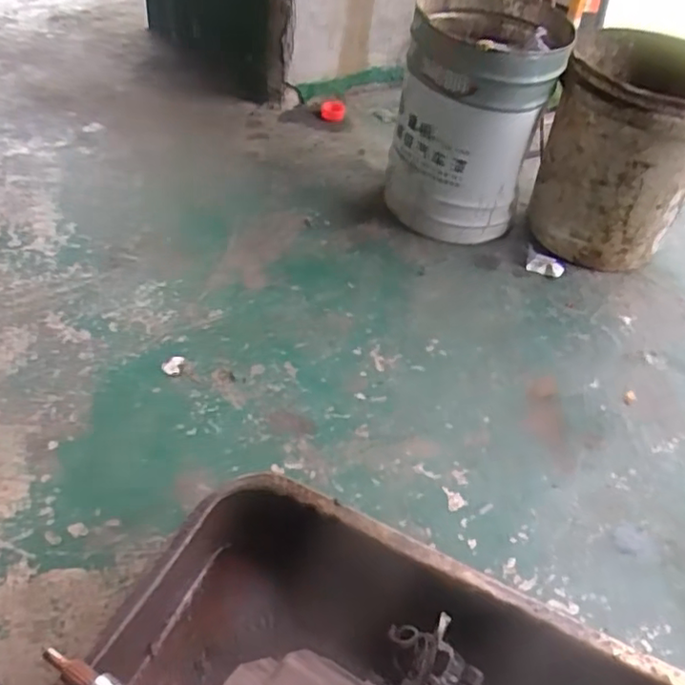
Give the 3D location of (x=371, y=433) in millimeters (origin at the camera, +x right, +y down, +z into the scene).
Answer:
(38, 119, 835)

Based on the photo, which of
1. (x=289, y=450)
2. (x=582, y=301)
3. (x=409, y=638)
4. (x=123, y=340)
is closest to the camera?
(x=409, y=638)

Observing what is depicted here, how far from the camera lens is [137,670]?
0.598m

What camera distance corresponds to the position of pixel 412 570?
2.042ft

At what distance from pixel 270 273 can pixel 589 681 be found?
2.289ft

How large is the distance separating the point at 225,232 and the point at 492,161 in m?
0.444

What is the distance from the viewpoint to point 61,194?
110.4 cm

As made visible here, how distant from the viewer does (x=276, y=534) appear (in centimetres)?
65.0

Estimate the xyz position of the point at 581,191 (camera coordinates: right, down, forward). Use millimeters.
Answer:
(383, -241, 1028)

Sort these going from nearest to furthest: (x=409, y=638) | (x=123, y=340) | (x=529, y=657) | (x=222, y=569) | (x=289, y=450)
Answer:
(x=409, y=638), (x=529, y=657), (x=222, y=569), (x=289, y=450), (x=123, y=340)

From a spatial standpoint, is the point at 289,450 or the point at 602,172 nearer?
the point at 289,450

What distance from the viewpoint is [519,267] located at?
110.7 cm

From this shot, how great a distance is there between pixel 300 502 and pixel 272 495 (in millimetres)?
30

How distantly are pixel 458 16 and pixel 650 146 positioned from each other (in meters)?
0.399

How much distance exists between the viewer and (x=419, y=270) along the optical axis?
1072 millimetres

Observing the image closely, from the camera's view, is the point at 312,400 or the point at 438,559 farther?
the point at 312,400

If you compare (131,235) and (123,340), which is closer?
(123,340)

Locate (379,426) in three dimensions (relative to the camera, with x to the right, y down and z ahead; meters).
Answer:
(0.049, 0.111, 0.843)

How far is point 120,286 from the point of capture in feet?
3.217

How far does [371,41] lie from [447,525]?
4.684 ft

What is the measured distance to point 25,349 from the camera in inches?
35.04

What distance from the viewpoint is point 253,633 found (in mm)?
644

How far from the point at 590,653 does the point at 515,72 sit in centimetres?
75.5
